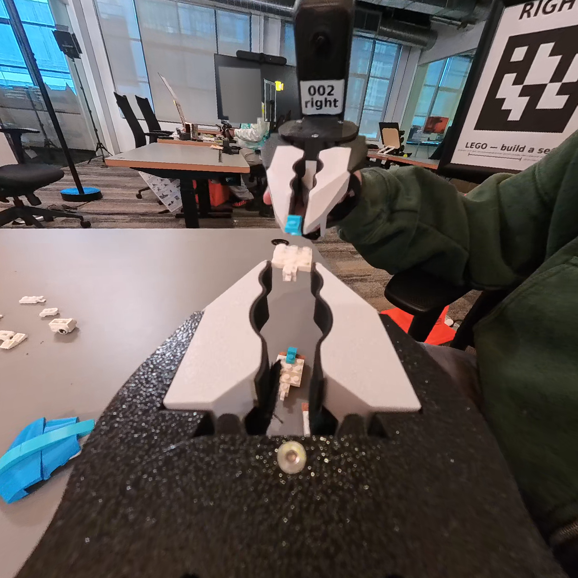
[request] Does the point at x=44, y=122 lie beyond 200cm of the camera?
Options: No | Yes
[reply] Yes
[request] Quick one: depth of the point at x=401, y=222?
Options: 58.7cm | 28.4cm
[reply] 28.4cm
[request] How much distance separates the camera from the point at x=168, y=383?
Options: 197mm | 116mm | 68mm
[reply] 68mm
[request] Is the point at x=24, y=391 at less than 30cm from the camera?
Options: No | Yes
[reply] Yes
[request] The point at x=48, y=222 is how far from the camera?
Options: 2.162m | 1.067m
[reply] 2.162m
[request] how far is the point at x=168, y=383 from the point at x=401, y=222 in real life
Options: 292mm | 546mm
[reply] 292mm
